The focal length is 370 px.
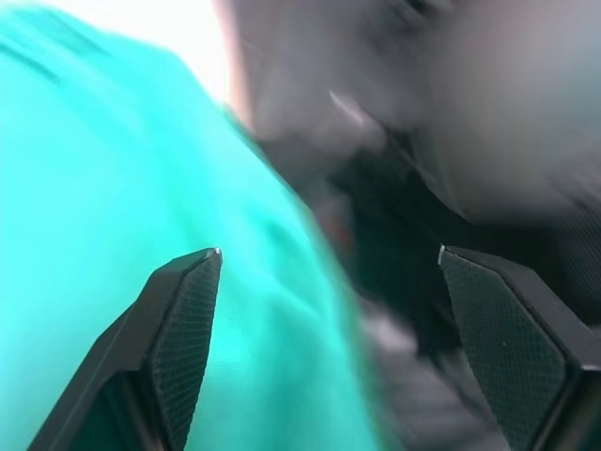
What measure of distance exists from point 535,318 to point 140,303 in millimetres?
74

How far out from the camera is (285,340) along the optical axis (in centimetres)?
12.8

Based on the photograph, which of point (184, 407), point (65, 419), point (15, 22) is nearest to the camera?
point (65, 419)

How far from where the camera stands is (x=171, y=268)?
8.2 cm

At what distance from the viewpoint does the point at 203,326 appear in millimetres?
90

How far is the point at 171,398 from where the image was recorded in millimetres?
69

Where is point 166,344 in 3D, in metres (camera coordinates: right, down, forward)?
(-0.024, 0.021, 0.067)

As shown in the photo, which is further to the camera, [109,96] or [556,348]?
[109,96]

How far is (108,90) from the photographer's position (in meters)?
0.174

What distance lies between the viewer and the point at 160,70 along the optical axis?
187 mm

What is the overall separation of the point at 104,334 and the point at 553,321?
0.262 ft

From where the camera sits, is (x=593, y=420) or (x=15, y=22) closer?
(x=593, y=420)

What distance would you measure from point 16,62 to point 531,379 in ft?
0.709

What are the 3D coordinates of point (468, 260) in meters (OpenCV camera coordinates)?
(0.042, 0.008, 0.092)

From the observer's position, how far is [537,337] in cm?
6.5

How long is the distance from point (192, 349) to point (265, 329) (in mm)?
49

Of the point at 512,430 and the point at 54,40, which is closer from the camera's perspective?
the point at 512,430

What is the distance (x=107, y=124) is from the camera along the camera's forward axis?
166 millimetres

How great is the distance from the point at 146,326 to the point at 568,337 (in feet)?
0.239

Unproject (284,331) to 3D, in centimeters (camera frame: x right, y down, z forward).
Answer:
(-0.6, 3.6, 12.9)

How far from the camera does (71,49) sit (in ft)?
0.569

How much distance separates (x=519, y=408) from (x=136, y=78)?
0.199m

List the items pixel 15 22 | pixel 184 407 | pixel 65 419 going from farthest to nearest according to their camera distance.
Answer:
pixel 15 22
pixel 184 407
pixel 65 419
